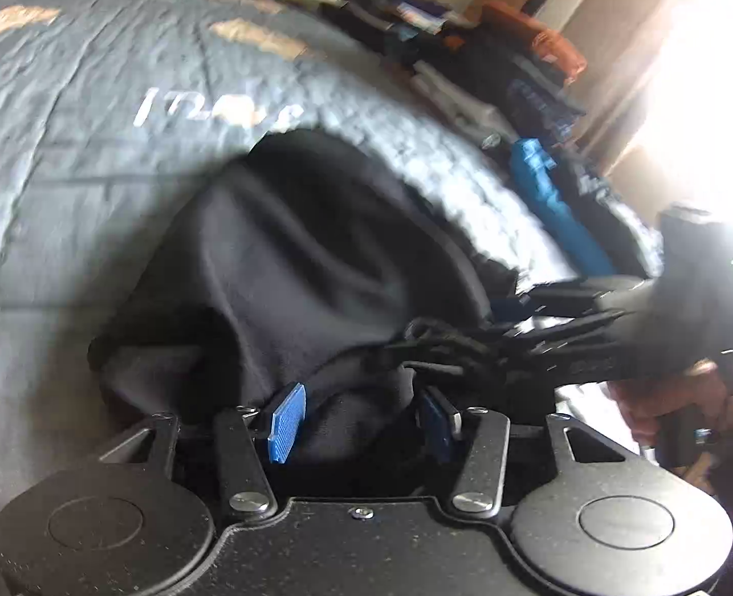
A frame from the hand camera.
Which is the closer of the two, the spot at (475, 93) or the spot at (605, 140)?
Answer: Of the spot at (605, 140) and the spot at (475, 93), the one nearer the lens is the spot at (475, 93).
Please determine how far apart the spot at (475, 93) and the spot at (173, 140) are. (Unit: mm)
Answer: Going straight from the spot at (475, 93) to the spot at (173, 140) covers 583 millimeters.
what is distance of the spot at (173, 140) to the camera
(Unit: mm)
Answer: In camera coordinates, the spot at (173, 140) has a depth of 262 millimeters.
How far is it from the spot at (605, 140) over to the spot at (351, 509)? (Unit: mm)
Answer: The distance of the spot at (605, 140) from the spot at (351, 509) is about 1570 millimeters.
